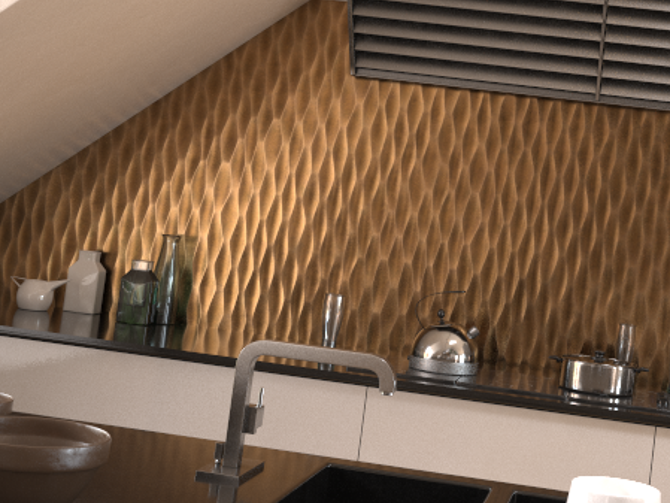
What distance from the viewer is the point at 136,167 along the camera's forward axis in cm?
431

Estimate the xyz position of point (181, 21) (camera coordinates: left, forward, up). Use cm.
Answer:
(43, 373, 64)

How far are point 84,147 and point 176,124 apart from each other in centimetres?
31

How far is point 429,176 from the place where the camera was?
410 centimetres

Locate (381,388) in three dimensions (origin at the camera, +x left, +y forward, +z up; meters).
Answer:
(-0.08, 2.17, -0.22)

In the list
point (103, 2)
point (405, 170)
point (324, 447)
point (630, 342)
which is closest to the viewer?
point (103, 2)

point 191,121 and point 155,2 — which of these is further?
point 191,121

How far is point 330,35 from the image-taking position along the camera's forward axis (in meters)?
4.16

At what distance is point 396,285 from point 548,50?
34.3 inches

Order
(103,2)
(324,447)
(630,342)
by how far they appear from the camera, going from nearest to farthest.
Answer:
(103,2) → (324,447) → (630,342)

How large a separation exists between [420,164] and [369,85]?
0.30 meters

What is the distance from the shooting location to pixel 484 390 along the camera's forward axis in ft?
11.4

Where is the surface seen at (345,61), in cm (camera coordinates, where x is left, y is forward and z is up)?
(-3, 415, 59)

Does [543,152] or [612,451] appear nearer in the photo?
[612,451]

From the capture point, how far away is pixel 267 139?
421 centimetres

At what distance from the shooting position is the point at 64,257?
4.36 m

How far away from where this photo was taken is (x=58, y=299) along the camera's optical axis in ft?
14.3

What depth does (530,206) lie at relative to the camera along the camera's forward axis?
4.03 metres

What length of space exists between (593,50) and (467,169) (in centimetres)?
55

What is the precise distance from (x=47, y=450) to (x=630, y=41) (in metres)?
2.50

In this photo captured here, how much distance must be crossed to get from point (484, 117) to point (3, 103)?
140cm

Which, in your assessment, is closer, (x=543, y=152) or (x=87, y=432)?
(x=87, y=432)

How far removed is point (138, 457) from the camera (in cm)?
227
